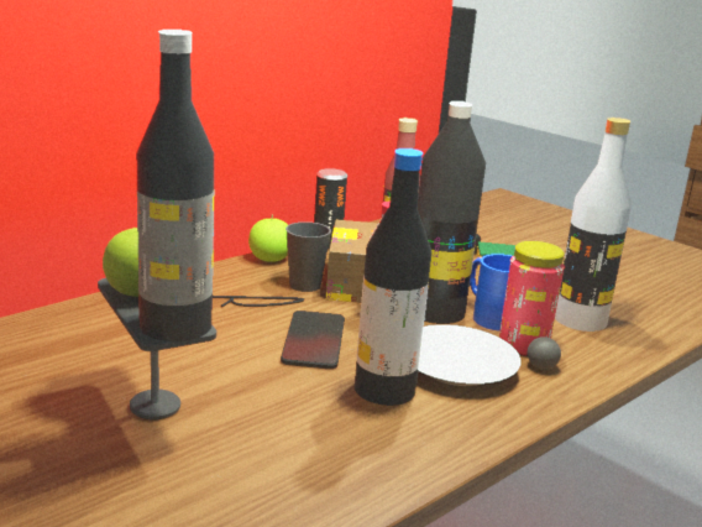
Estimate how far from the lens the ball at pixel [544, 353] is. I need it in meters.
I'd estimate 1.13 metres.
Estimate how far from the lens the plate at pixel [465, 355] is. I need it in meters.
I'd estimate 1.16 metres.
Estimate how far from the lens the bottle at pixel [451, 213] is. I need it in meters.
I'd estimate 1.19 metres.
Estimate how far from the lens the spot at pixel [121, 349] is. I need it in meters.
I'd estimate 1.11 metres.
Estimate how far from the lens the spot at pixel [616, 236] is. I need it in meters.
I'd estimate 1.22 metres.
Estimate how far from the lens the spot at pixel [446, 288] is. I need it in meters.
I'd estimate 1.23 metres.
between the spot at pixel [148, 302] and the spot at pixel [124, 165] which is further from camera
Probably the spot at pixel [124, 165].
